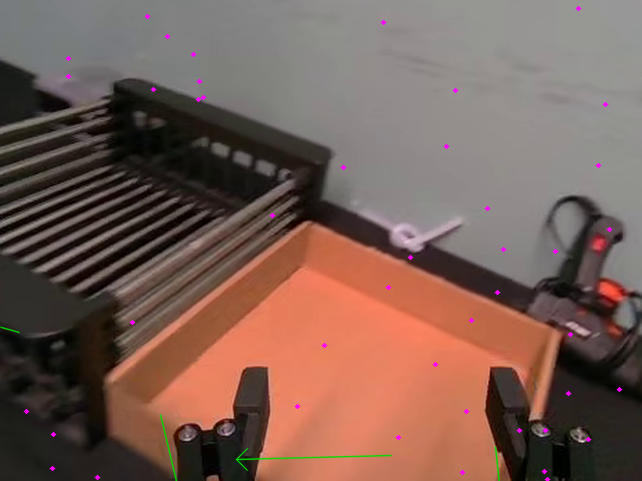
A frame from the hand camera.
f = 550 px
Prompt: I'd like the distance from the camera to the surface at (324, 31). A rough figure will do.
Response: 47 cm

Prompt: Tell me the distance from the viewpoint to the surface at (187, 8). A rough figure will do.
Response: 55 cm

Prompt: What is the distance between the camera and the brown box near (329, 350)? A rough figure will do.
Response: 37 cm

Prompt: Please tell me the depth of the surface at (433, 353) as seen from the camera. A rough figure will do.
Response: 38 cm

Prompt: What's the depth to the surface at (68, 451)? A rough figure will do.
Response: 29 cm

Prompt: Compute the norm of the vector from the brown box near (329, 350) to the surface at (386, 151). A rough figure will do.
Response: 20 cm

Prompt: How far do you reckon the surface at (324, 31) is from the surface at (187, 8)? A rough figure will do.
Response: 16 cm

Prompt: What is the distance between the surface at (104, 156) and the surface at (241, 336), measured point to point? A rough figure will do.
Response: 23 cm

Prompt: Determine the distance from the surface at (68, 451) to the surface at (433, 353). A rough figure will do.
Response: 23 cm

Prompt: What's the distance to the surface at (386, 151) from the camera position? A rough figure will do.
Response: 48 cm

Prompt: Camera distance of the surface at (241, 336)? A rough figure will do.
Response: 37 cm

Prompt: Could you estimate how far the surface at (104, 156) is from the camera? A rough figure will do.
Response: 50 cm

